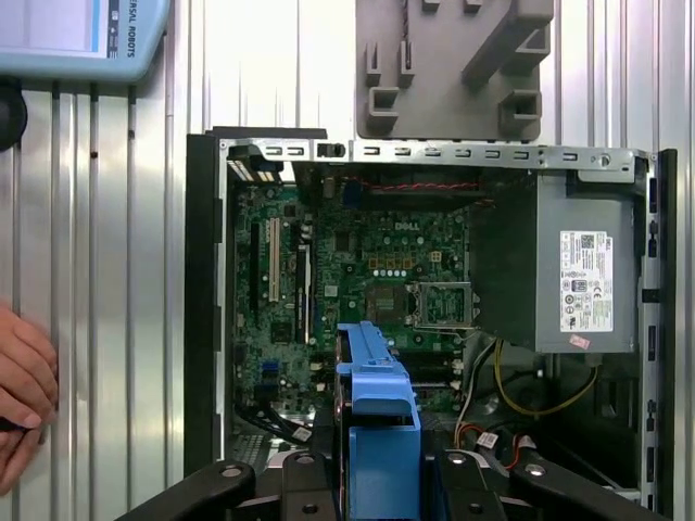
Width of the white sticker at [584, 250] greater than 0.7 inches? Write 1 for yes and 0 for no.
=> 1
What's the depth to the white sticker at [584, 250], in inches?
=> Depth: 13.0 inches.
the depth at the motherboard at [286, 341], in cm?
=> It's about 45.3 centimetres away.
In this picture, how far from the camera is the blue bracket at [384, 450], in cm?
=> The depth is 12.6 centimetres.
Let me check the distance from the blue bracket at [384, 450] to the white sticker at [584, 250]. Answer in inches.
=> That's roughly 10.8 inches.
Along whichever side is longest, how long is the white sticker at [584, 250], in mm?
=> Around 77 millimetres, longest side.
